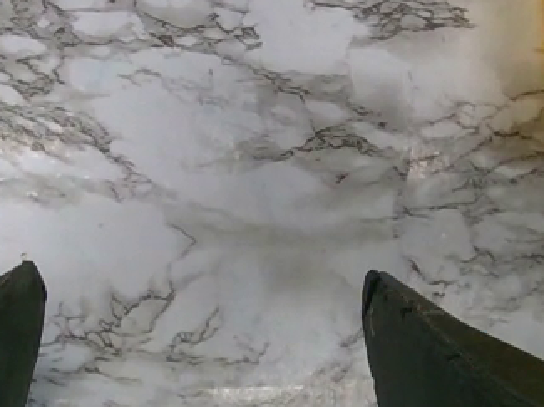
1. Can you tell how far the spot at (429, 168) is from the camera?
36.1 centimeters
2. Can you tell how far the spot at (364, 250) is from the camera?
34.9 centimeters
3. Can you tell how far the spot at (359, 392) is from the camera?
35.0 centimeters
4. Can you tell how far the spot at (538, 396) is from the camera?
8.0 centimeters
